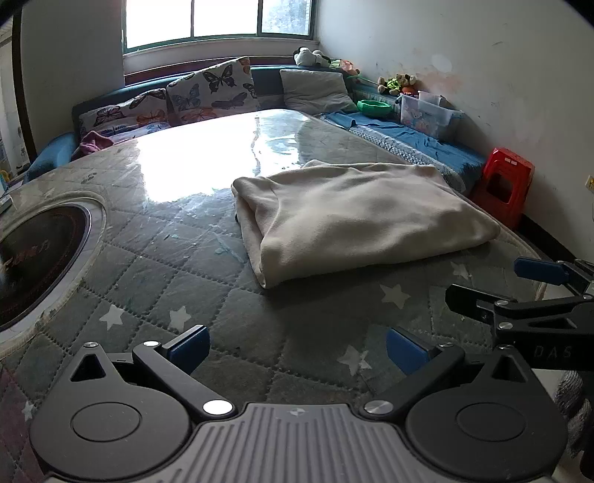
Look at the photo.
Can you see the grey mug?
no

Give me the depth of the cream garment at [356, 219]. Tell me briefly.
Somewhere near 239 mm.

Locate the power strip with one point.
I can't see the power strip here.

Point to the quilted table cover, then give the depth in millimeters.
[156, 260], 229 mm

